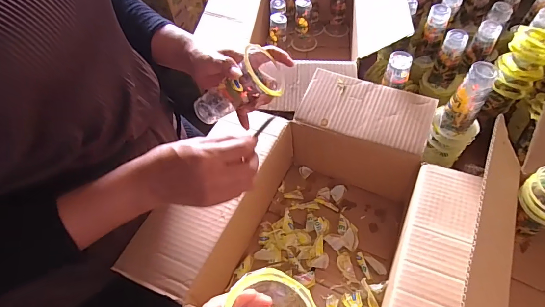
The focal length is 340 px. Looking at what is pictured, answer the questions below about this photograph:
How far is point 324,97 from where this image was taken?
24.47 inches

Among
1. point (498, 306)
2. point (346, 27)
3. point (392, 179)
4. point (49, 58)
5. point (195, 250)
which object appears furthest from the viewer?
point (346, 27)

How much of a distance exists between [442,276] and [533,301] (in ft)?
0.756

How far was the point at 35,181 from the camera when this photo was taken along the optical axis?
0.359m

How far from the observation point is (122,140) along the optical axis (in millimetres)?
416

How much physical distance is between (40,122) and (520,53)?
719 mm

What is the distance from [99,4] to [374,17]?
56.8cm

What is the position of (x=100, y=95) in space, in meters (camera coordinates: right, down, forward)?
(-0.184, -0.063, 0.384)

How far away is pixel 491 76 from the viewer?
1.523ft

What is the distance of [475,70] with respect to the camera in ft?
1.553

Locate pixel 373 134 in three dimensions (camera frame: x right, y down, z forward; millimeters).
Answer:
(174, -32, 573)

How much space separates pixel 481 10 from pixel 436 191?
0.500 m

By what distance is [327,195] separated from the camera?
2.140 feet

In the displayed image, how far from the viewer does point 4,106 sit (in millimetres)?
312

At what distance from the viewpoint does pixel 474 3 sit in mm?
730

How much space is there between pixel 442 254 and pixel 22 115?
494 mm

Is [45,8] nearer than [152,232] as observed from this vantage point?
Yes

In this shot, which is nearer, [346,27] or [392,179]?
[392,179]

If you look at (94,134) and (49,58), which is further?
(94,134)

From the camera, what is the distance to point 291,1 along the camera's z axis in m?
0.920

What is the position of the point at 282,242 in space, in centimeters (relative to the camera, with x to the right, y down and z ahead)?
(1.9, 15.5, 60.7)

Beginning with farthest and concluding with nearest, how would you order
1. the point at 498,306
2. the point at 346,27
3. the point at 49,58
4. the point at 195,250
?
the point at 346,27 > the point at 195,250 > the point at 498,306 > the point at 49,58

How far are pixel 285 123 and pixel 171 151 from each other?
28.1cm
